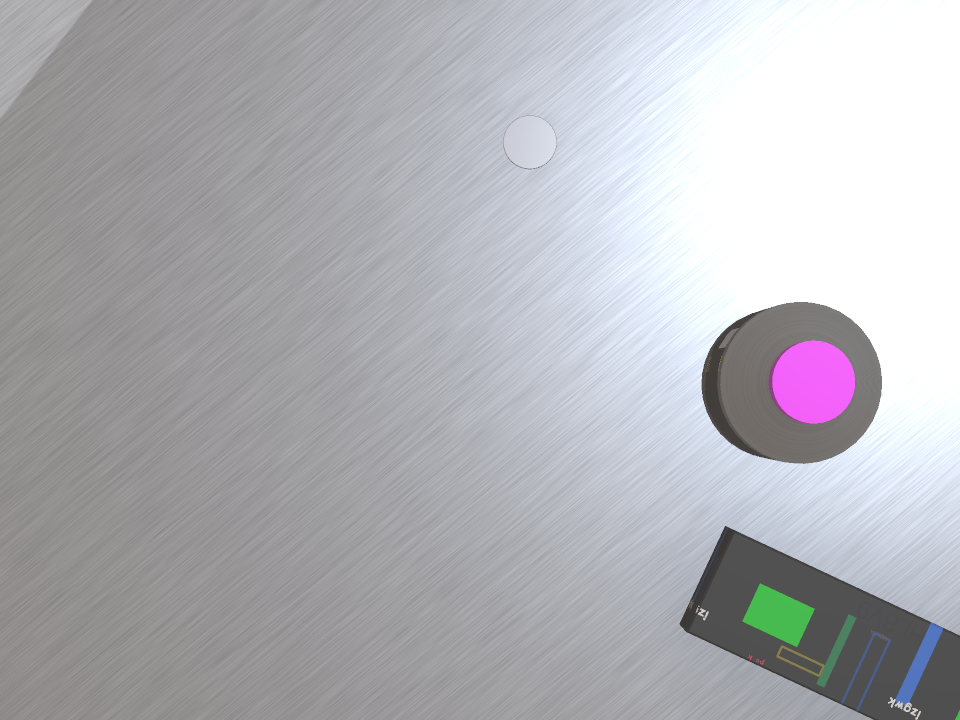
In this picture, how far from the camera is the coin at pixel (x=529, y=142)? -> 1.124 m
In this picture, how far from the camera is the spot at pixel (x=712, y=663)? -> 1.123 m
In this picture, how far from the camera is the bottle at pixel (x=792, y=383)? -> 0.997 m
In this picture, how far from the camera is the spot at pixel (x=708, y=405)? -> 1.105 m
